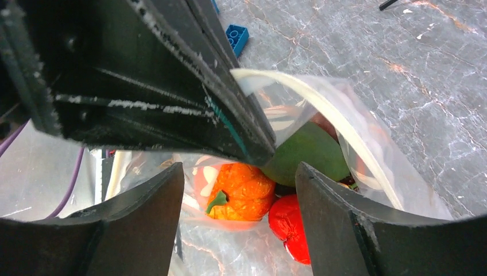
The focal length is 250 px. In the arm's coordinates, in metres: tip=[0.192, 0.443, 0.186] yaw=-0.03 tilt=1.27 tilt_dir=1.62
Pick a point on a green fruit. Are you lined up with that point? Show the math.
Green fruit: at (310, 146)
Going straight down, the gripper lands at: (239, 166)
Gap right in the picture ≈ 0.044 m
Gap up in the picture ≈ 0.026 m
Picture right, in the arm's axes = (cos(yaw), sin(yaw)) = (cos(-0.03), sin(-0.03)) = (1.000, -0.030)
Picture up, in the arm's axes = (-sin(yaw), cos(yaw)) = (0.030, 1.000)
Move = gap right * picture right + gap up * picture up = 0.044 * (1.000, -0.030) + 0.026 * (0.030, 1.000) = (0.045, 0.025) m
Target = tip + move = (0.192, 0.443) + (0.045, 0.025) = (0.237, 0.468) m
Distance to move = sqrt(0.045^2 + 0.025^2) = 0.051 m
Lined up (within 0.02 m)? 0.051 >= 0.02, so no
